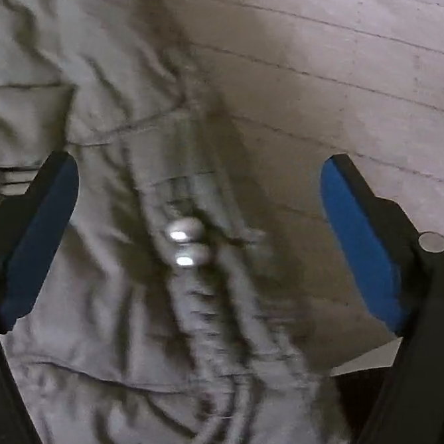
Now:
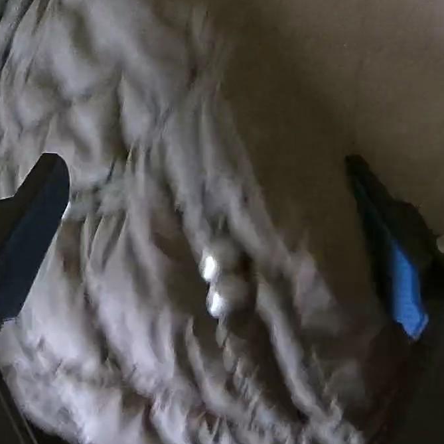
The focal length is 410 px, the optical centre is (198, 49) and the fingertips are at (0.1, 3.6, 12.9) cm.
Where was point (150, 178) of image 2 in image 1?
[108, 169]
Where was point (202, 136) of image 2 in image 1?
[179, 146]
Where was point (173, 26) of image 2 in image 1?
[169, 68]
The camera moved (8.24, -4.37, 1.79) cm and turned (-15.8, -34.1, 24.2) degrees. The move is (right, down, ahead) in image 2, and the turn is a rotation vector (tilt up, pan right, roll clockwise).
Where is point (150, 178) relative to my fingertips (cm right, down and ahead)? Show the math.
Match in image 1: (108, 169)
Lens distortion: small
With the camera's turn undone = (108, 169) rotated by (15.8, 34.1, -24.2) degrees = (390, 30)
Disparity in x = 390 - 150 = 240 px
Pixels from centre = 390 - 198 = 192 px
Depth = (focal length * move right - pixels from centre * move ahead) / disparity = (410 * 8.24 - 192 * 1.79) / 240 = (3378.4 - 343.68) / 240 = 3034.72 / 240 = 12.6 cm
Right of the camera ~ -1.5 cm
Down from the camera ~ 4.2 cm
Offset = (right, down, depth) - fingertips = (-1.5, 4.2, 12.6) - (0.1, 3.6, 12.9) = (-1.6, 0.6, -0.3) cm
If I closed now, would that point be between the fingertips? yes
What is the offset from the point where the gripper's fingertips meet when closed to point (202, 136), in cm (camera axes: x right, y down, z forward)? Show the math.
Match in image 1: (179, 146)
Lens distortion: small
With the camera's turn undone = (179, 146) rotated by (15.8, 34.1, -24.2) degrees = (465, -21)
Disparity in x = 465 - 202 = 263 px
Pixels from centre = 465 - 198 = 267 px
Depth = (focal length * move right - pixels from centre * move ahead) / disparity = (410 * 8.24 - 267 * 1.79) / 263 = (3378.4 - 477.93) / 263 = 2900.47 / 263 = 11.0 cm
Right of the camera = (x - centre x) * depth / focal length = (202 - 198) * 11.0 / 410 = 0.1 cm
Down from the camera = (y - centre y) * depth / focal length = (136 - 49) * 11.0 / 410 = 2.3 cm
Offset = (right, down, depth) - fingertips = (0.1, 2.3, 11.0) - (0.1, 3.6, 12.9) = (0.0, -1.3, -1.9) cm
If I closed now, would that point be between the fingertips? maybe
